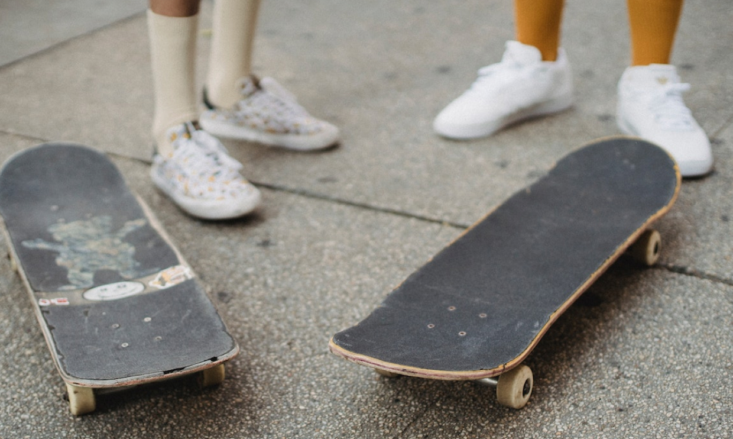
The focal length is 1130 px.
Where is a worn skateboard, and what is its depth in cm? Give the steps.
Position in the image: (521, 269)
Endpoints: (379, 372), (670, 158)
Span in pixels = √((670 - 379)² + (372 - 158)²) = 361 px
Real span ≈ 49.2 cm
Distance = focal length × real span / span in pixels = 1130 × 49.2 / 361 = 154.0 cm
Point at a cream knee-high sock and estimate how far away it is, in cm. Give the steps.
Position in the image: (172, 73)
Endpoints: (169, 153), (174, 17)
Span in pixels = √((174 - 169)² + (153 - 17)²) = 136 px
Real span ≈ 22.3 cm
Distance = focal length × real span / span in pixels = 1130 × 22.3 / 136 = 185.3 cm
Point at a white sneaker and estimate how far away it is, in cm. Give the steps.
Position in the image: (269, 119)
Endpoints: (207, 104), (337, 132)
Span in pixels = √((337 - 207)² + (132 - 104)²) = 133 px
Real span ≈ 24.1 cm
Distance = focal length × real span / span in pixels = 1130 × 24.1 / 133 = 204.8 cm
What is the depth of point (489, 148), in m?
2.045
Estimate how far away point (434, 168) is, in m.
1.981
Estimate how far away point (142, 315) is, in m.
1.489
